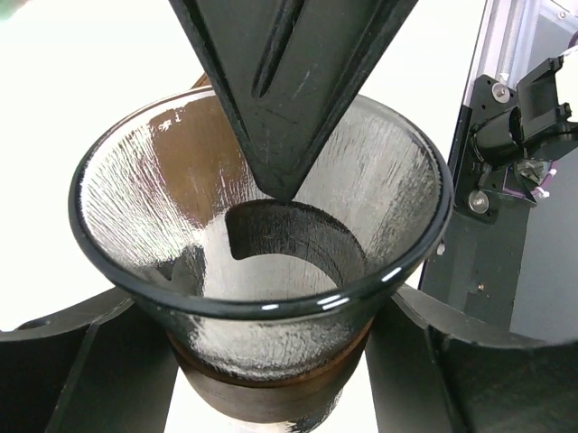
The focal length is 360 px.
I'm trying to figure out if point <428, 353> or point <560, 220> is closer to the camera. Which? Reply in plain English.
Point <428, 353>.
How far into the scene is point <52, 63>, counting from the camera? (Unit: cm) Reply in plain English.
It's about 34.0 centimetres away.
Tell me how far into the scene point <543, 271> sits, measured from the camera. (Unit: cm) Reply in plain English.
That's 46.4 centimetres.
Which one is closer to the lens, point <499, 257> or point <247, 145>, in this image? Reply in plain English.
Point <247, 145>, it seems.
Judging from the image, how far is point <543, 271> from point <247, 145>? (Unit: cm) Reply in plain English.
Best guess: 50.7 centimetres.
So how far away from us is point <368, 58> in this picture? (Unit: cm) Reply in plain English.
Looks like 8.5 centimetres.
